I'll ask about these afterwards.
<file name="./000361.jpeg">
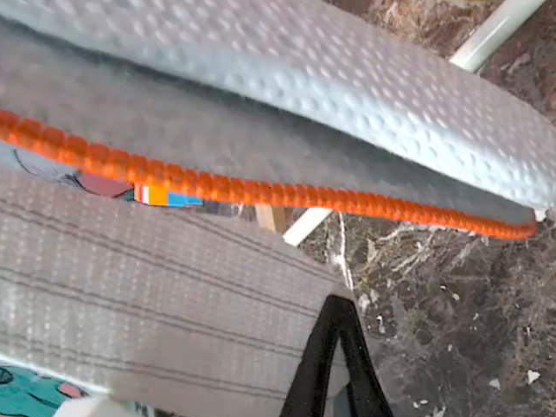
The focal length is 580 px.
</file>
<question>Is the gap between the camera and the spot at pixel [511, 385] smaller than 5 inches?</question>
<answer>No</answer>
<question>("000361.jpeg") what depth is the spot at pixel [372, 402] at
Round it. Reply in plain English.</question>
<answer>The spot at pixel [372, 402] has a depth from the camera of 10 inches.</answer>
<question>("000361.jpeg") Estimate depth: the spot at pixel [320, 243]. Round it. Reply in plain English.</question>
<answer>Relative to the camera, the spot at pixel [320, 243] sits at a depth of 19 inches.</answer>
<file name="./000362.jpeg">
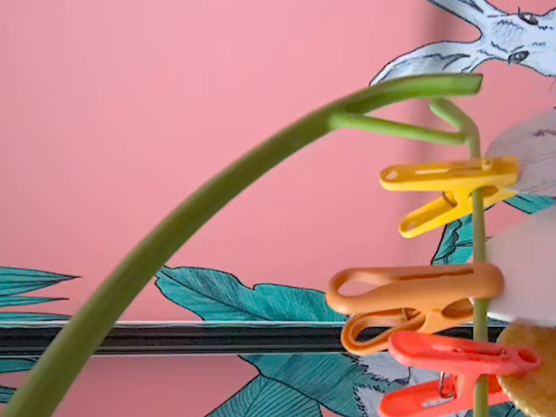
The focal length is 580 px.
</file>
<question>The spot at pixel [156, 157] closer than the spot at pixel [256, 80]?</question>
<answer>No</answer>
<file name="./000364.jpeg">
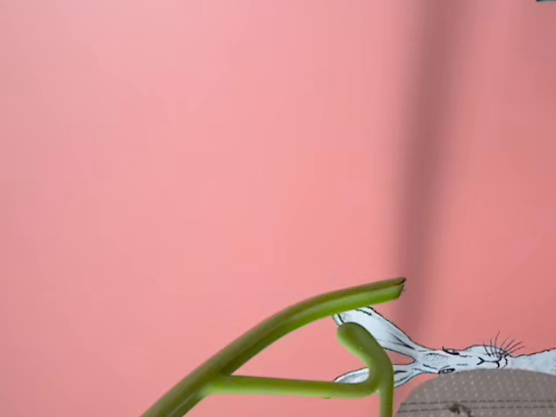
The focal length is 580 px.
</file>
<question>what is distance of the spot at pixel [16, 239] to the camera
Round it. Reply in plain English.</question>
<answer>The photo places the spot at pixel [16, 239] at a depth of 20 inches.</answer>
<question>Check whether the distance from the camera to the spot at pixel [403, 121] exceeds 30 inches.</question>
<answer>No</answer>
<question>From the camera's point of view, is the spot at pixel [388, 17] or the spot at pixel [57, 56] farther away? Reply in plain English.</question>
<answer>Comparing the spot at pixel [388, 17] and the spot at pixel [57, 56], the more distant object is the spot at pixel [57, 56].</answer>
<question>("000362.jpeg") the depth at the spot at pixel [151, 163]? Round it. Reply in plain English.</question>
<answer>The distance from the camera to the spot at pixel [151, 163] is 25 inches.</answer>
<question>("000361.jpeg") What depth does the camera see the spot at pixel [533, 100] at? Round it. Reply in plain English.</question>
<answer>The z-distance from the camera to the spot at pixel [533, 100] is 11 inches.</answer>
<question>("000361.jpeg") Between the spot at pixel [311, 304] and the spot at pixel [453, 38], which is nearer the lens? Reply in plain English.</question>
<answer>From the camera's viewpoint, the closer of the spot at pixel [453, 38] and the spot at pixel [311, 304] is the spot at pixel [311, 304].</answer>
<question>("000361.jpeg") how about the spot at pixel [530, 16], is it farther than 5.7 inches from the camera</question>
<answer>Yes</answer>
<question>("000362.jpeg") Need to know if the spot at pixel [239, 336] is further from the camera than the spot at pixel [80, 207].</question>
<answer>Yes</answer>
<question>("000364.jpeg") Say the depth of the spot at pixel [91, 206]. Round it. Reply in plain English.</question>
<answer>The camera depth at the spot at pixel [91, 206] is 18 inches.</answer>
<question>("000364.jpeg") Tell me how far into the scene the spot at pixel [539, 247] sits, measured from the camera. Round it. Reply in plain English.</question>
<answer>Seen from the camera, the spot at pixel [539, 247] lies at a depth of 16 inches.</answer>
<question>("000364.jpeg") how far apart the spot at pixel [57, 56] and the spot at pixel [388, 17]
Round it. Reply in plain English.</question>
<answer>The estimated distance from the spot at pixel [388, 17] to the spot at pixel [57, 56] is 7 inches.</answer>
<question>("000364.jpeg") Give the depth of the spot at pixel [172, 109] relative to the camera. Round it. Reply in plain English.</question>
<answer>The photo places the spot at pixel [172, 109] at a depth of 15 inches.</answer>
